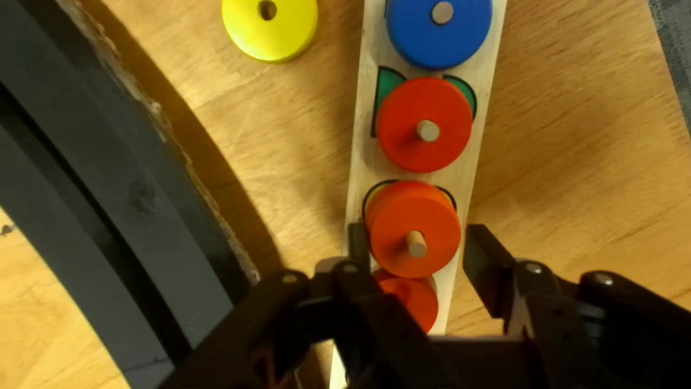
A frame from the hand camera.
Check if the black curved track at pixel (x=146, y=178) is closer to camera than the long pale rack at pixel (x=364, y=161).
yes
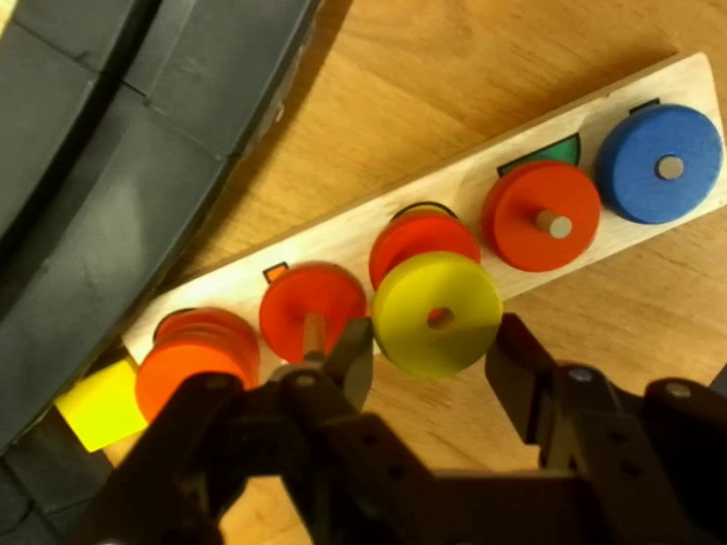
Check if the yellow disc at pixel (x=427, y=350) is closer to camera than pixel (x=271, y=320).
yes
